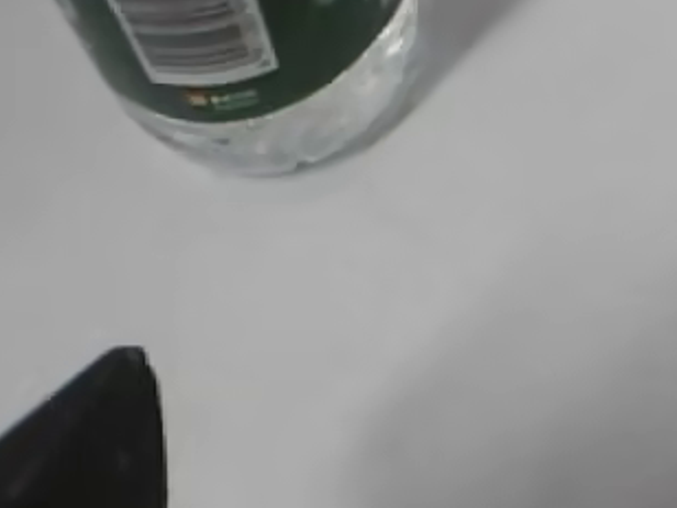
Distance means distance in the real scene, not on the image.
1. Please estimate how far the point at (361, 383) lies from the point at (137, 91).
The distance is about 65 mm.
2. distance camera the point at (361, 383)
Estimated at 197 mm.
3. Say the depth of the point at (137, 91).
Roughly 194 mm from the viewpoint.
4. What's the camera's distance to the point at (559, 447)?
186 mm from the camera.
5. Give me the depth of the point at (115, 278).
That's 215 mm.
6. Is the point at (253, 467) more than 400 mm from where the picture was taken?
no
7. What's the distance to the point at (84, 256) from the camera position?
Maybe 218 mm.
